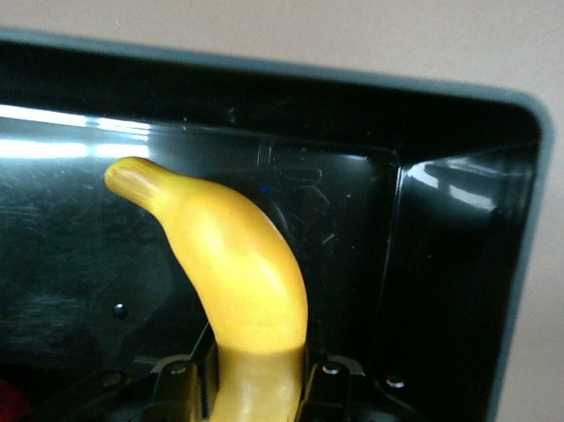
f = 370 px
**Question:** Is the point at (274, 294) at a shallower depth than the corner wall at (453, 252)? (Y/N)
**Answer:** Y.

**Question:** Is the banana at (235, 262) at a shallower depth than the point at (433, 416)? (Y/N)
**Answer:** N.

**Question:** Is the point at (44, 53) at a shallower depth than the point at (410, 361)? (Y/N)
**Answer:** Y.

